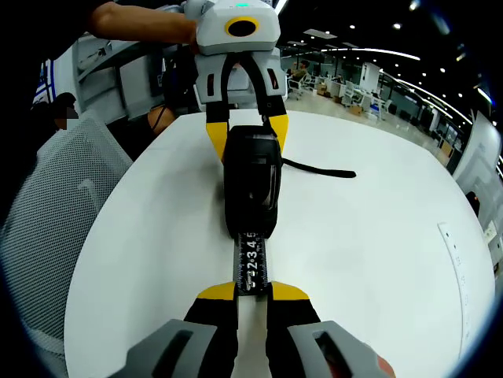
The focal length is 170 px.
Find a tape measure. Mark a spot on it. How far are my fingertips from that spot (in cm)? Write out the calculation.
Where the fingertips would meet: at (258, 277), depth ≈ 12.5 cm
Tape measure: at (252, 268), depth ≈ 12.2 cm
Ahead = object depth - fingertip depth = 12.2 - 12.5 = -0.3 cm
Right of the fingertips ≈ -0.5 cm
Down from the fingertips ≈ -1.0 cm
Distance = √(ahead² + right² + down²) = √((-0.3)² + (-0.5)² + (-1.0)²) = 1.2 cm
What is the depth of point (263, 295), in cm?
11.7
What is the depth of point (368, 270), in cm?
13.0
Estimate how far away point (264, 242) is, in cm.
14.1
